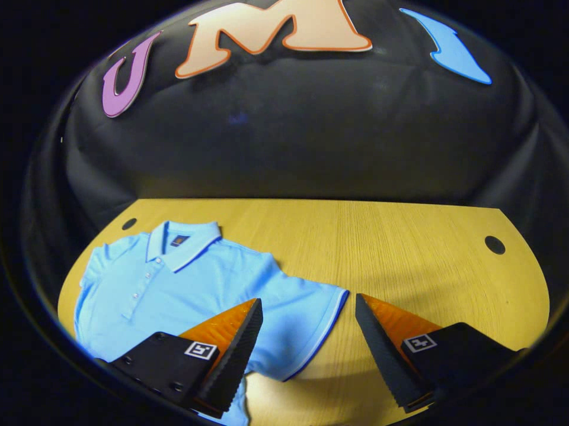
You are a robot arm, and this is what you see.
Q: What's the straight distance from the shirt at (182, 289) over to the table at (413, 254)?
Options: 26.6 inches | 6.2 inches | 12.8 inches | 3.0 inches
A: 12.8 inches
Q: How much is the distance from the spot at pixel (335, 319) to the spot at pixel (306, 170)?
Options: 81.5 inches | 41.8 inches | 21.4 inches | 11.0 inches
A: 11.0 inches
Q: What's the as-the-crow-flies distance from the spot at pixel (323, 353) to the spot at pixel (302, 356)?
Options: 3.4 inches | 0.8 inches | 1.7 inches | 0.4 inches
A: 0.8 inches
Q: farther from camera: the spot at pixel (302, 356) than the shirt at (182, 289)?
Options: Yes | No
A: No
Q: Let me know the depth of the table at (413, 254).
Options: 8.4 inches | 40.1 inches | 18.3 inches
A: 8.4 inches
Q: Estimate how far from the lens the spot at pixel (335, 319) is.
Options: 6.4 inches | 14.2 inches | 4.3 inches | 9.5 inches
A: 6.4 inches
